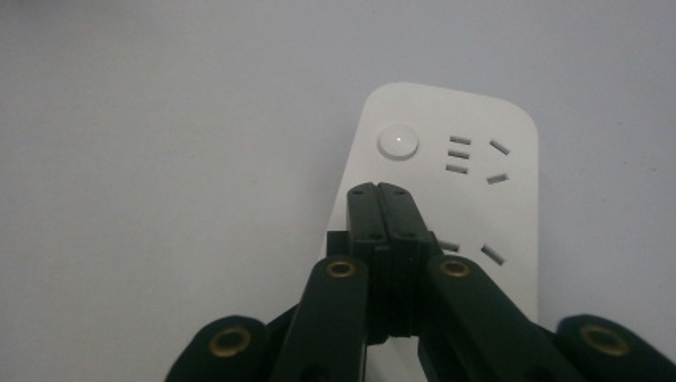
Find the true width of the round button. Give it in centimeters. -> 1.4 cm
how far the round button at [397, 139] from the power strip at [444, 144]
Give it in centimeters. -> 1.7 cm
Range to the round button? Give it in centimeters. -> 12.7 cm
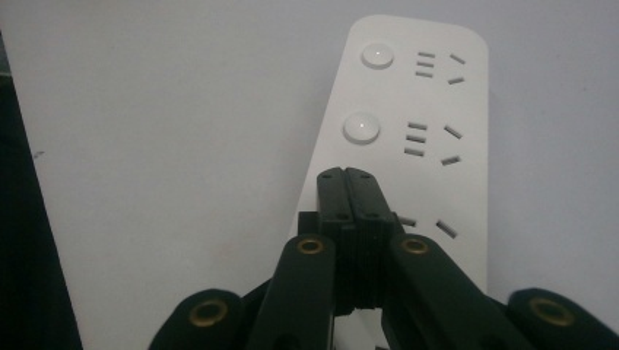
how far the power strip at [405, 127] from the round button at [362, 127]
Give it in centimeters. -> 1.7 cm
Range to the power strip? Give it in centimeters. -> 12.8 cm
